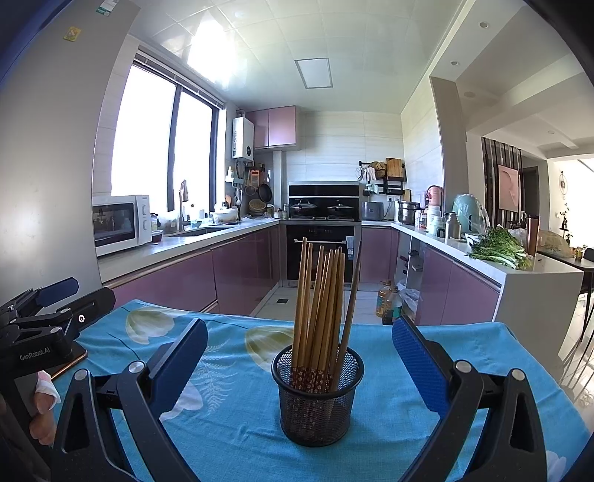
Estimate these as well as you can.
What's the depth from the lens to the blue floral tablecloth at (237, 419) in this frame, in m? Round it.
Roughly 0.22 meters.
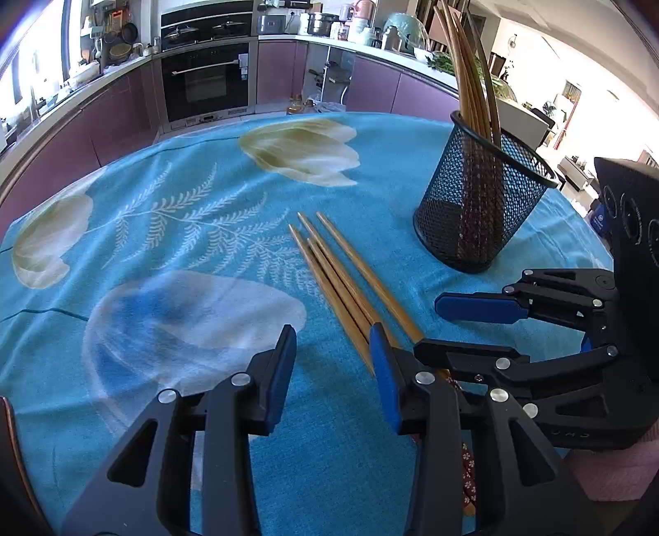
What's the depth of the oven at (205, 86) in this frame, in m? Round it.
Roughly 1.53 meters.
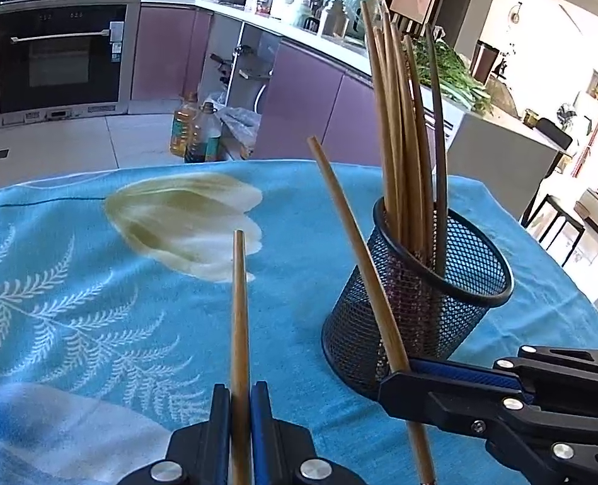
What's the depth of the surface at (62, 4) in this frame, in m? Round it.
Roughly 1.52 meters.
